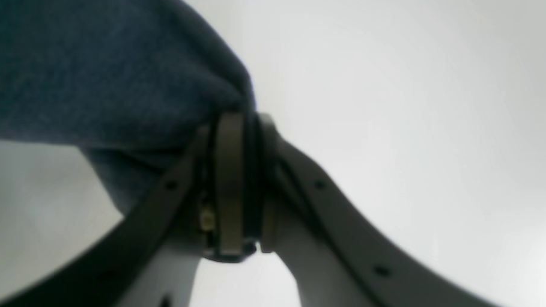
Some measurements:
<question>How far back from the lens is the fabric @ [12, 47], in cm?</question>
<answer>12.0 cm</answer>
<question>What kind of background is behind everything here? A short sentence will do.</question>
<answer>It is a plain, pale whitish surface with nothing else on it.</answer>
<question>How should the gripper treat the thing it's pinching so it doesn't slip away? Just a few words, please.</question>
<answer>Keep a firm, steady grip.</answer>
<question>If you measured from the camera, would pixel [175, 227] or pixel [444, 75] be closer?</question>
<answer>pixel [175, 227]</answer>
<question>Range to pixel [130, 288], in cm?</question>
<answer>5.2 cm</answer>
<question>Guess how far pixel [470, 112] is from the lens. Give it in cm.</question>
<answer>28.4 cm</answer>
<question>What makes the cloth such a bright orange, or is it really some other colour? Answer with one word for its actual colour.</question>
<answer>Blue</answer>
